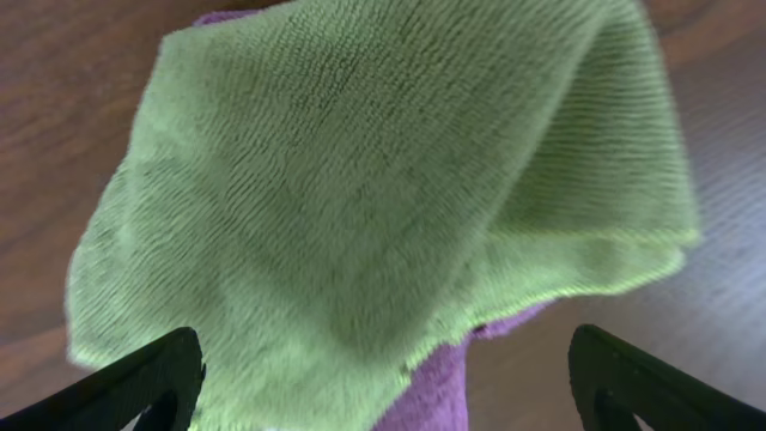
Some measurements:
aim check on the green cloth at (402, 174), tolerance 2 cm Answer: Nope
sideways and vertical correction to aim the gripper at the purple cloth at (429, 408)? Report lengths in cm. Answer: Right: 2.0 cm, then down: 6.3 cm
Report the distance the purple cloth at (429, 408) lies ahead of the fingertips along the gripper's heading. Report lengths in cm. Answer: 3.6 cm
How far must I push the gripper forward so the fingertips line up with the green cloth at (402, 174)? Report lengths in cm. Answer: 2.2 cm
